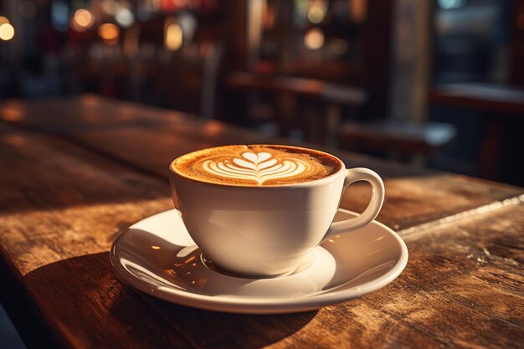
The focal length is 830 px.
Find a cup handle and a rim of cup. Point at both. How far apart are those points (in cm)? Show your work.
Cup handle: pixel (370, 207), depth ~ 46.8 cm
Rim of cup: pixel (268, 186), depth ~ 42.9 cm
Difference across the image ~ 5.9 cm
Depth difference = 46.8 - 42.9 = 3.9 cm
Total distance = sqrt(difference across the image**2 + depth difference**2) = sqrt(5.9**2 + 3.9**2) = 7.1 cm
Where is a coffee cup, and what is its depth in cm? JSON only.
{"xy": [264, 203], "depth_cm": 43.1}
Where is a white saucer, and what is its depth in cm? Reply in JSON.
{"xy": [295, 292], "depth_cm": 43.9}
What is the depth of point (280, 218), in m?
0.435
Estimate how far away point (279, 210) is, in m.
0.433
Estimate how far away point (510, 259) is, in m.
0.509
